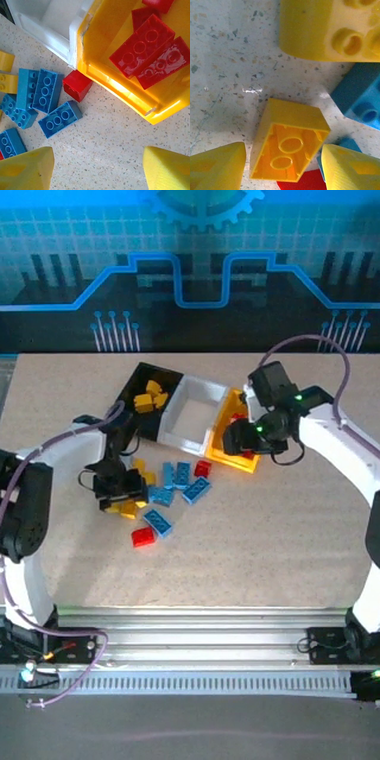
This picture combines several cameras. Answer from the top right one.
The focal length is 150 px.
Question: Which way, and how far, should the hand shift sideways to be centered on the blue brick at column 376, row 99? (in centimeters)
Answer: 4.5 cm to the right, roughly.

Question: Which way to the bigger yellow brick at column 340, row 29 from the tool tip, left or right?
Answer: Right, I think.

